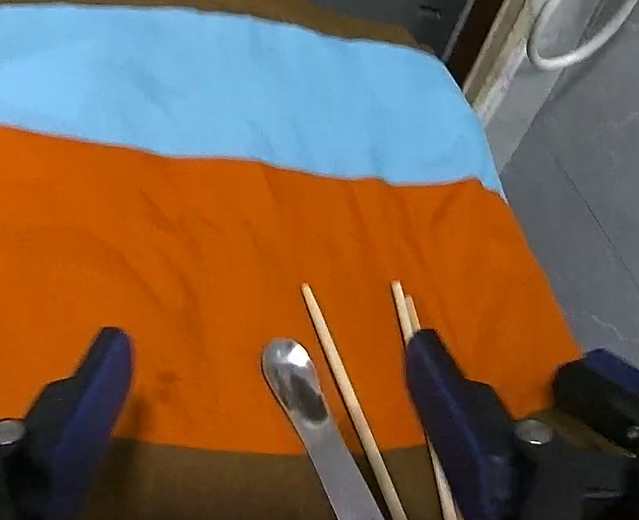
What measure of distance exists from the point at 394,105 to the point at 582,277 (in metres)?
0.599

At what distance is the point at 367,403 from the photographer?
0.193 meters

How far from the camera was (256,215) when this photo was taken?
23.7cm

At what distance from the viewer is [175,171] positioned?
0.236 metres

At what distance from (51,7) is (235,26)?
0.145m

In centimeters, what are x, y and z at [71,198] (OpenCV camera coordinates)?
(-11.4, -2.7, 20.1)

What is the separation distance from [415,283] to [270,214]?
3.25 inches

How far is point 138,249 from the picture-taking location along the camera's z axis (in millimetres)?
200

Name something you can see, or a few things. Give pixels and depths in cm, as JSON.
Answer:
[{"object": "metal spoon", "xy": [338, 465], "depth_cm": 16.8}, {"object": "striped cloth", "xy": [26, 261], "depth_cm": 17.4}]

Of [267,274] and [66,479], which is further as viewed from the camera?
[267,274]

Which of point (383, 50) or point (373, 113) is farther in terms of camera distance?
point (383, 50)

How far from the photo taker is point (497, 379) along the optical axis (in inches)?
8.85

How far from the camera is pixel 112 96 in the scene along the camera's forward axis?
247 mm

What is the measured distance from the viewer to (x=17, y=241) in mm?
177

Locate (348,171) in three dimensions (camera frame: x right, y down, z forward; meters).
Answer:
(0.017, -0.052, 0.280)

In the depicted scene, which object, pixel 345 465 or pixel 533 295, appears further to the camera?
pixel 533 295

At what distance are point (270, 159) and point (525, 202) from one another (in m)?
0.771

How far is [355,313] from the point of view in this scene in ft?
0.726
